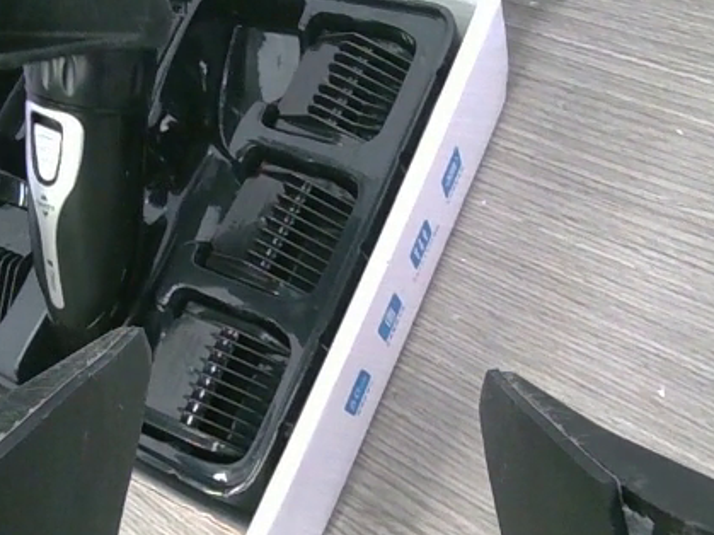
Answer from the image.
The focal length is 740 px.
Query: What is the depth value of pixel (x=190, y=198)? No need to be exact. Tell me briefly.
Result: Roughly 29 cm from the viewpoint.
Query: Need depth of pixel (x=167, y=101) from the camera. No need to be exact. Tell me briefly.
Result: It's roughly 30 cm from the lens.
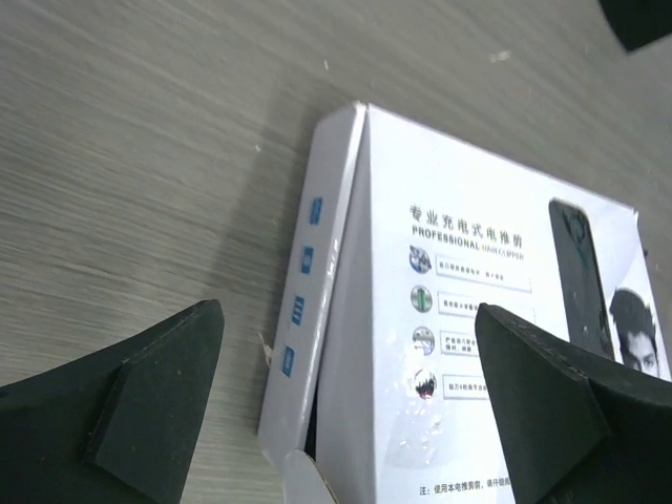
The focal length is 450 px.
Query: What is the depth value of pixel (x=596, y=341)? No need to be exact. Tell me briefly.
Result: Roughly 28 cm from the viewpoint.
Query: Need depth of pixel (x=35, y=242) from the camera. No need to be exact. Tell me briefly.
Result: It's roughly 23 cm from the lens.
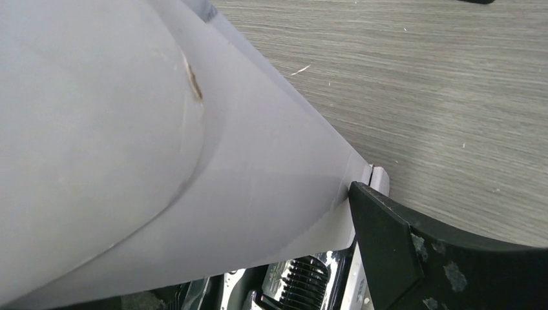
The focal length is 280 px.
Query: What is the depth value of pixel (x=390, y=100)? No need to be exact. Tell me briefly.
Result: Roughly 26 cm from the viewpoint.
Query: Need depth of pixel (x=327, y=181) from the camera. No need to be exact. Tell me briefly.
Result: It's roughly 13 cm from the lens.
